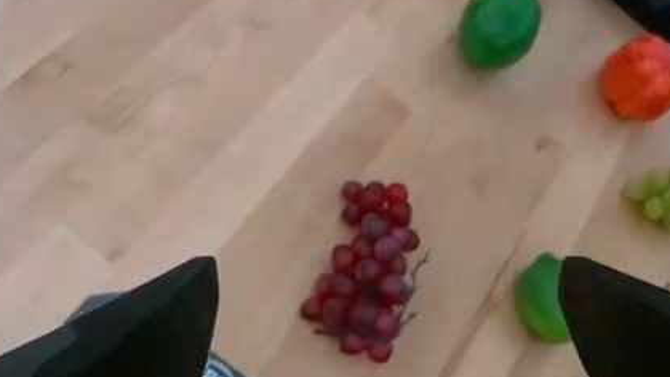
Q: closest to cam between the point at (123, 149) and the point at (584, 280)?
A: The point at (584, 280), it seems.
Q: closest to cam between the point at (546, 288) and the point at (576, 40)?
A: The point at (546, 288), it seems.
Q: closest to cam between the point at (635, 146) and the point at (61, 214)?
A: The point at (61, 214), it seems.
Q: From where this photo was taken, how far away is the point at (406, 8)?
A: I'd say 48.1 cm.
